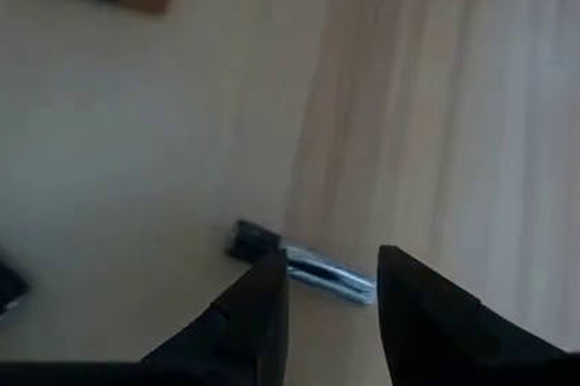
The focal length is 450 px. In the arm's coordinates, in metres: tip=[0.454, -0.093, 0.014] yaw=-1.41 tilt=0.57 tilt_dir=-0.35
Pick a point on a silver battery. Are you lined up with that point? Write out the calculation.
Silver battery: pixel (303, 265)
Where the gripper would land: (300, 263)
Offset right in the image ≈ 0.001 m
Offset up in the image ≈ -0.001 m
Image right, in the arm's axes = (cos(yaw), sin(yaw)) = (cos(-1.41), sin(-1.41)) = (0.160, -0.987)
Image up, in the arm's axes = (-sin(yaw), cos(yaw)) = (0.987, 0.160)
Move = offset right × image right + offset up × image up = 0.001 × (0.160, -0.987) + (-0.001) × (0.987, 0.160) = (-0.001, -0.001) m
New position = tip + move = (0.454, -0.093) + (-0.001, -0.001) = (0.453, -0.094) m
Distance to move = √((-0.001)² + (-0.001)²) = 0.001 m
Lined up (within 0.02 m)? 0.001 < 0.02, so yes
